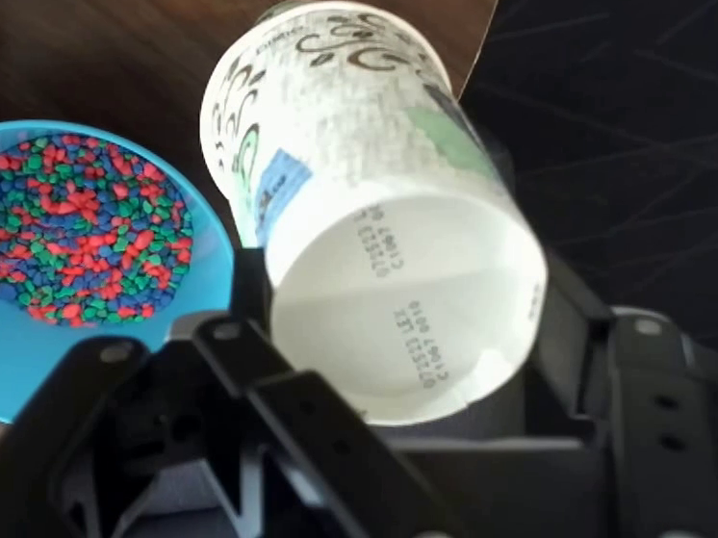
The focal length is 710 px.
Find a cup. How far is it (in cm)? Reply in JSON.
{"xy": [358, 180], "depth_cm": 14.4}
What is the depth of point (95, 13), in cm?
34.9
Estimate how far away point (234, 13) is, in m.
0.350
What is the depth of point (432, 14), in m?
0.353
